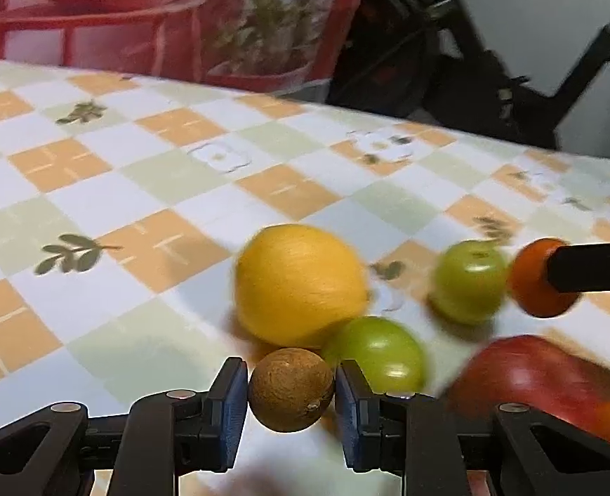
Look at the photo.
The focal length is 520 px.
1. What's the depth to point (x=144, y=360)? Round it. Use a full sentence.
From the viewpoint of this photo, point (x=144, y=360) is 9 inches away.
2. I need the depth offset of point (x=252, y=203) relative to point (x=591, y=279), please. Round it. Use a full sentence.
Along the optical axis, point (x=252, y=203) is offset behind point (x=591, y=279) by 6 inches.
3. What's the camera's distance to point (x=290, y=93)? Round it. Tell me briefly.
The camera depth at point (x=290, y=93) is 52 inches.
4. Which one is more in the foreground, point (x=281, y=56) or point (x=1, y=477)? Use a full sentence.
The nearer to the camera, of point (x=281, y=56) and point (x=1, y=477), is point (x=1, y=477).
